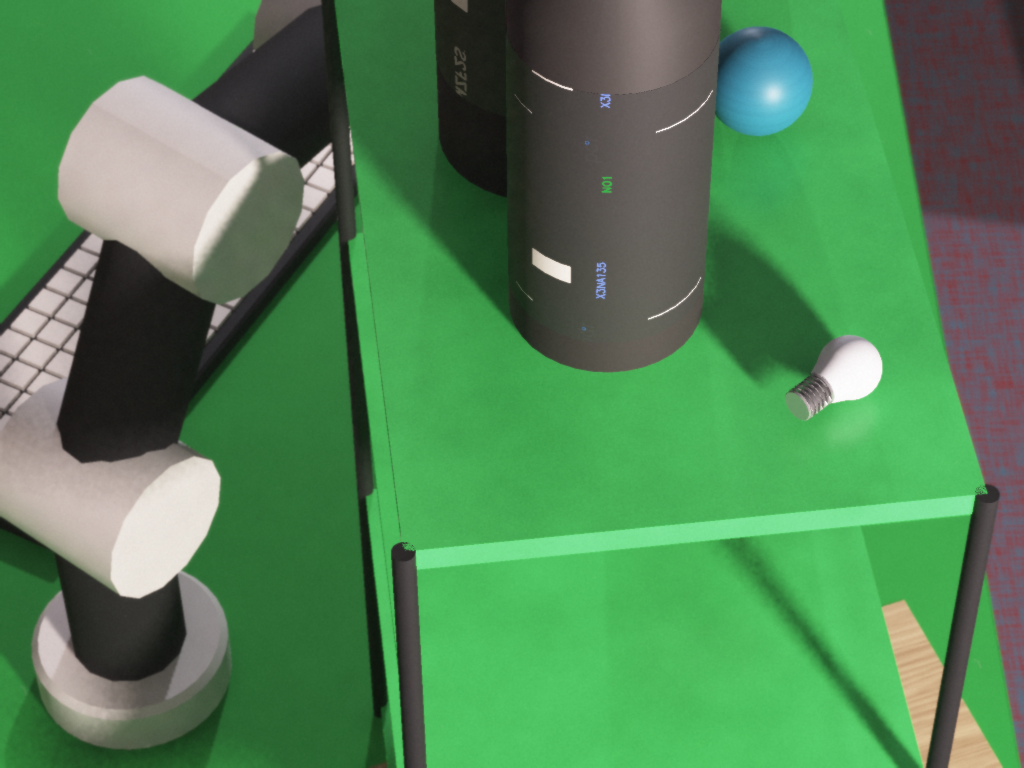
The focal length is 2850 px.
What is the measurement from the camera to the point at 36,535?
4.720 ft

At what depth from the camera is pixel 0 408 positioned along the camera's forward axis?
1.675 metres

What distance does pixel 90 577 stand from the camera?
145.3 cm

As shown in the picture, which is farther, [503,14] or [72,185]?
[72,185]

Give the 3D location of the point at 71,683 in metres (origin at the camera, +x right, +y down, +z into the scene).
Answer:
(-0.235, 0.160, 1.519)

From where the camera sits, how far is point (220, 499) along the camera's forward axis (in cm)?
164.8

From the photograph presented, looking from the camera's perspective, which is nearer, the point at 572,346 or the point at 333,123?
the point at 572,346

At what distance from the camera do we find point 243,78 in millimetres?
1414

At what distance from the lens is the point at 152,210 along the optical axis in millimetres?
1338

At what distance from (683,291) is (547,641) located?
0.696 ft

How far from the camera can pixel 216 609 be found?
1.551m

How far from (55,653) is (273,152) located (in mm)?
342

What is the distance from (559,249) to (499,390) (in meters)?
0.061

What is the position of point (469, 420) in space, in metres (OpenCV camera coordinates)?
(-0.014, 0.012, 0.961)

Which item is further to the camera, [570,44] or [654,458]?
[654,458]

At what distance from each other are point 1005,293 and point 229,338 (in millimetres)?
1300

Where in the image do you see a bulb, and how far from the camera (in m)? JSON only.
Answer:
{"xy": [837, 376], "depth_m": 0.950}

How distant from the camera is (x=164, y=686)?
4.977 ft
